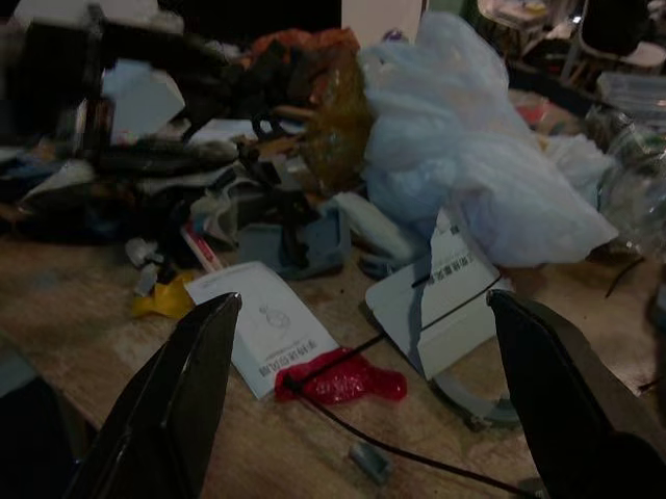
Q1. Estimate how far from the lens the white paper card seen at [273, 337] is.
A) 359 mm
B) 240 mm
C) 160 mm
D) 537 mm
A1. B)

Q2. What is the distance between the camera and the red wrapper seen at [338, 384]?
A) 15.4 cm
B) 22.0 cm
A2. B)

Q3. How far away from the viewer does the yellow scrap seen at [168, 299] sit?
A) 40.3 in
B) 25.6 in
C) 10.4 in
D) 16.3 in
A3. C)

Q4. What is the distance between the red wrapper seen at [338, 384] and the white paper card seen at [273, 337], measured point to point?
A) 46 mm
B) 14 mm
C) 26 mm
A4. A)

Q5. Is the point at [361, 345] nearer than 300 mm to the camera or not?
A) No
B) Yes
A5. B)

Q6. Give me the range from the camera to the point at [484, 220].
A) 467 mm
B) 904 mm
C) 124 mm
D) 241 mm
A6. D)

